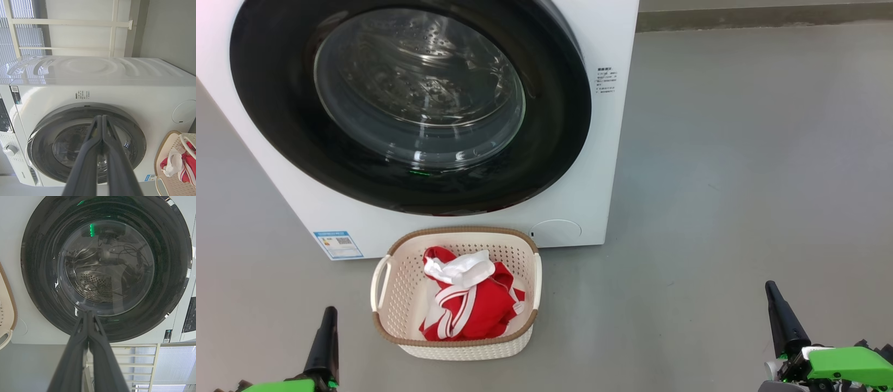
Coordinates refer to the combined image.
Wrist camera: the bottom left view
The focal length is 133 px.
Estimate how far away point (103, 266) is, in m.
0.411
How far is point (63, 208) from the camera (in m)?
0.306
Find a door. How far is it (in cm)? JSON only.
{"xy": [40, 264], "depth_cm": 36.6}
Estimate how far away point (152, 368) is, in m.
1.478
